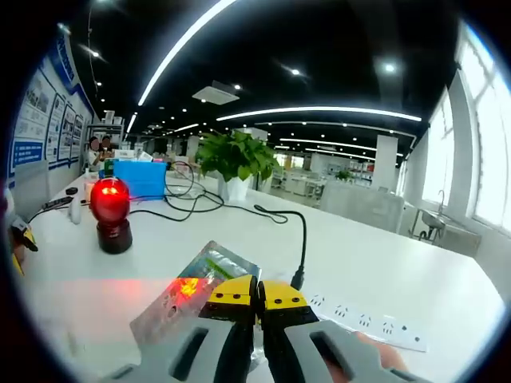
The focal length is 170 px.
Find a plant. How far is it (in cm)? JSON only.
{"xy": [240, 155], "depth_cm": 63.1}
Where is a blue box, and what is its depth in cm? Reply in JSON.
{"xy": [144, 177], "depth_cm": 50.6}
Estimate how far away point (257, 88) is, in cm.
328.4
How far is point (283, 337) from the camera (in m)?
0.051
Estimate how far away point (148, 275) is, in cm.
19.8
